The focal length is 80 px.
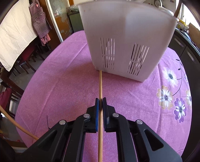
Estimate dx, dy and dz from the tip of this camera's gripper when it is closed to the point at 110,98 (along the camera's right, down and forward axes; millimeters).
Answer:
(21, -3, 23)

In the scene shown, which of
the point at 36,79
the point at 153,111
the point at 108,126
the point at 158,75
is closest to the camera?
the point at 108,126

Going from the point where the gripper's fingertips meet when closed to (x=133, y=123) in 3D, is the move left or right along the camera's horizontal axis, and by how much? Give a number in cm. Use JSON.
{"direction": "right", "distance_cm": 3.6}

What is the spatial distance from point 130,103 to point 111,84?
6.0cm

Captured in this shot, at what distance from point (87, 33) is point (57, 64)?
173 mm

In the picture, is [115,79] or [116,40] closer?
[116,40]

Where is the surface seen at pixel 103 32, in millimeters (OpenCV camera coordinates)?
(6, -72, 96)

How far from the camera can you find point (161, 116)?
114 mm

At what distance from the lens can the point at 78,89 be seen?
6.73 inches

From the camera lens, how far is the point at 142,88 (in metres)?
0.155

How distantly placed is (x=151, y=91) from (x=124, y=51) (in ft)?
0.375

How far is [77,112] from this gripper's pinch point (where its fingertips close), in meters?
0.055

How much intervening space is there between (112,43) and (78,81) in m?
0.117

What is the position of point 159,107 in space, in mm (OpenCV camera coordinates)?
(134, 56, 126)

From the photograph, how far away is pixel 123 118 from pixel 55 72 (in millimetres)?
222

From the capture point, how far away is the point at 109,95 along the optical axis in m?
0.156

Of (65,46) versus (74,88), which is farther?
(65,46)

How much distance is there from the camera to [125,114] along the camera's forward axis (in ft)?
0.432

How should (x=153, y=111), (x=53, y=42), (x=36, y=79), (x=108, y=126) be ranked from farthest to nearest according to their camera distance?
(x=53, y=42) > (x=36, y=79) > (x=153, y=111) > (x=108, y=126)

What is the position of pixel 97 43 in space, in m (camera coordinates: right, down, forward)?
(-0.003, -0.066, 0.118)

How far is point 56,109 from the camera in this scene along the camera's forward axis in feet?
0.488

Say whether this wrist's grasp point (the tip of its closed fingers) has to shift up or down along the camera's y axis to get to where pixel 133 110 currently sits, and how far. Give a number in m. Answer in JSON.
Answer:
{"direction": "down", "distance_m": 0.019}

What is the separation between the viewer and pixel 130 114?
0.428 feet

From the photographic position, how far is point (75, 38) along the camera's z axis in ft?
1.035

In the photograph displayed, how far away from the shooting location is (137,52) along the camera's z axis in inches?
4.02

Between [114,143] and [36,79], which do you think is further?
[36,79]

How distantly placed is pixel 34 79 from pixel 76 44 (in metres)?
0.218
